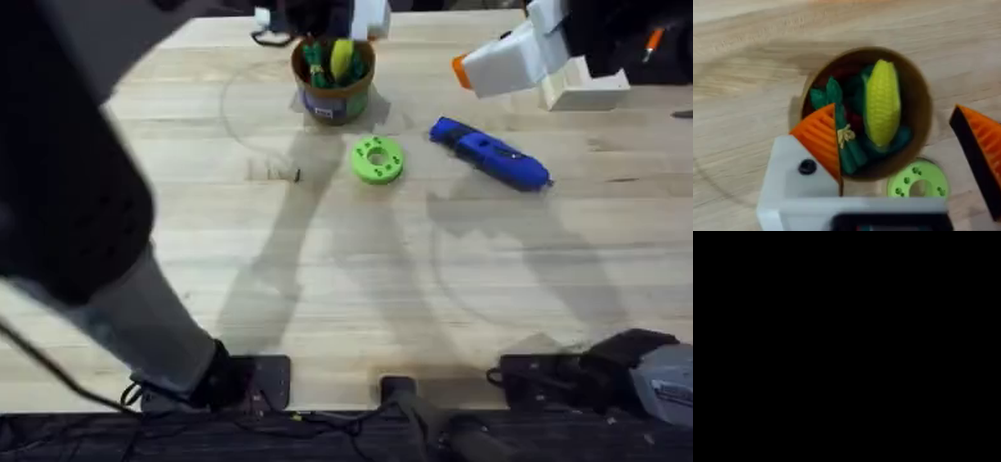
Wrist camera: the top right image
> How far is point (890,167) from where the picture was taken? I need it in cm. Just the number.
28
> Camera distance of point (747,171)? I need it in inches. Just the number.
12
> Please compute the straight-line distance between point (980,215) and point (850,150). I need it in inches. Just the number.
10
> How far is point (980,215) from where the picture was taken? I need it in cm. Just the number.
37
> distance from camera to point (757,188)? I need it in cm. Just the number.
31
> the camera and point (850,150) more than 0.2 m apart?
Yep.
